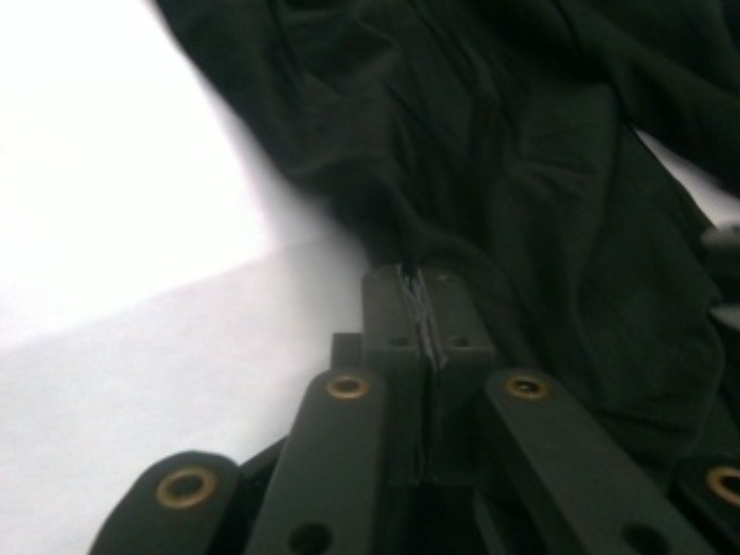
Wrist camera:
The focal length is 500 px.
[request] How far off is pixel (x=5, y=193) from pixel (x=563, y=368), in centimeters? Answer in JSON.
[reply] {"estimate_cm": 15.6}
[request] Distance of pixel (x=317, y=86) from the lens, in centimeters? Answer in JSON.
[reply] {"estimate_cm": 15.7}
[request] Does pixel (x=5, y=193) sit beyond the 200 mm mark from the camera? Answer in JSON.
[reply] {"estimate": false}
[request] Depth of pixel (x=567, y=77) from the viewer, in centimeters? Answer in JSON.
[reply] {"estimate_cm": 20.8}
